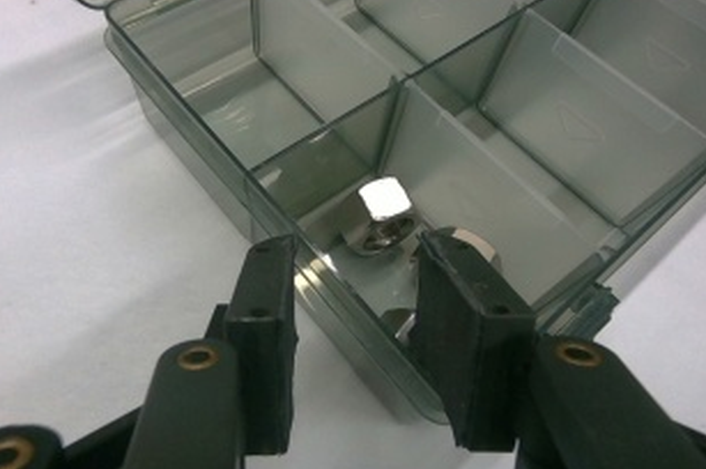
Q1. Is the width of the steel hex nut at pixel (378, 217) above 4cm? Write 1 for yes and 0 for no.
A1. 0

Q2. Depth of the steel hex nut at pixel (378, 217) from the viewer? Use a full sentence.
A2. The steel hex nut at pixel (378, 217) appears at a camera distance of 12.0cm.

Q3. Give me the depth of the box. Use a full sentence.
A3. In camera coordinates, the box has a depth of 15.1cm.

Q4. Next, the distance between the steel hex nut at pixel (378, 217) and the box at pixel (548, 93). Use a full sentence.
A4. The steel hex nut at pixel (378, 217) and the box at pixel (548, 93) are 7.5cm apart.

